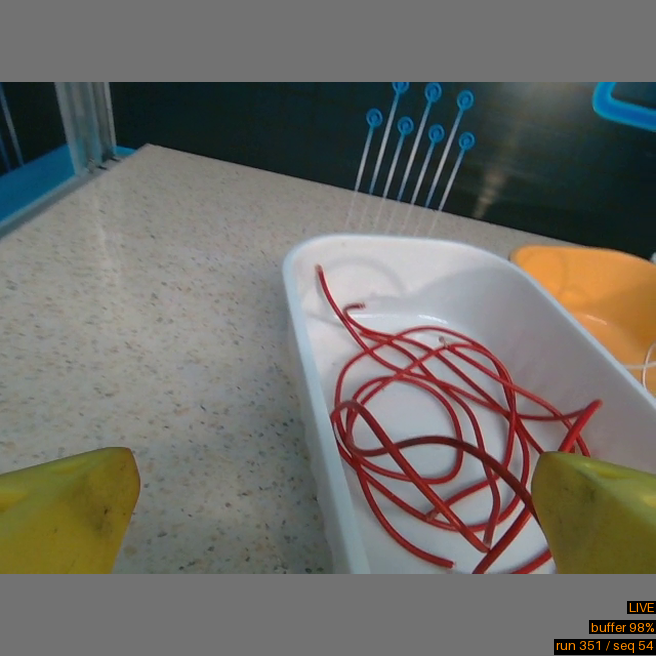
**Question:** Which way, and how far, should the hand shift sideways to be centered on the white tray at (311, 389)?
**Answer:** Left by 0.9 centimeters.

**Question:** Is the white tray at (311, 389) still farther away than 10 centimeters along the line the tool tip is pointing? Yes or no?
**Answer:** No.

